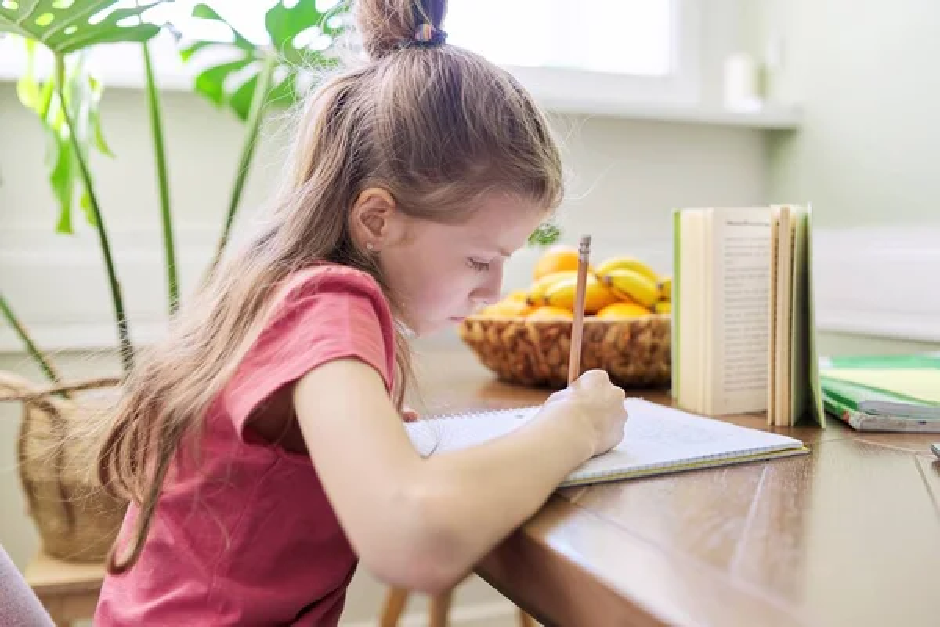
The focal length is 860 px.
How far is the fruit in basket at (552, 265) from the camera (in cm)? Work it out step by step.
Edges: (534, 265), (578, 255)
Actual size ≈ 7.0 cm
Size in the image = √((578 - 534)² + (265 - 255)²) = 45 px
Distance = focal length × actual size / size in the image = 860 × 7.0 / 45 = 133.8 cm
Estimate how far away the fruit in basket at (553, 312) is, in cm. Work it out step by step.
Edges: (529, 312), (573, 314)
Actual size ≈ 6.1 cm
Size in the image = √((573 - 529)² + (314 - 312)²) = 44 px
Distance = focal length × actual size / size in the image = 860 × 6.1 / 44 = 119.2 cm
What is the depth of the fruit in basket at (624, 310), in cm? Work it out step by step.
Edges: (596, 315), (651, 312)
Actual size ≈ 7.6 cm
Size in the image = √((651 - 596)² + (315 - 312)²) = 55 px
Distance = focal length × actual size / size in the image = 860 × 7.6 / 55 = 118.8 cm
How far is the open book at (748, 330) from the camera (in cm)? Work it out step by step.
Edges: (771, 206), (771, 426)
Actual size ≈ 25.3 cm
Size in the image = 426 - 206 = 220 px
Distance = focal length × actual size / size in the image = 860 × 25.3 / 220 = 98.9 cm
